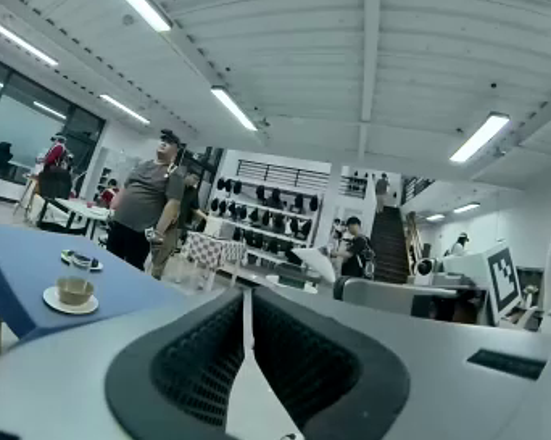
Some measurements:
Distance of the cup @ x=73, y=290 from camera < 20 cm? no
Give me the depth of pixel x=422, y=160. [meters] approx. 4.056 m
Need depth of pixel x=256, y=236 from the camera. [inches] approx. 166.8 in
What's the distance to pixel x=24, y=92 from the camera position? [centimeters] approx. 280.6 cm
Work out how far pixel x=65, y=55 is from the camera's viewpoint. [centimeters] approx. 250.7 cm
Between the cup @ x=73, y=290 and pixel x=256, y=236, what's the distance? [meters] approx. 3.699 m
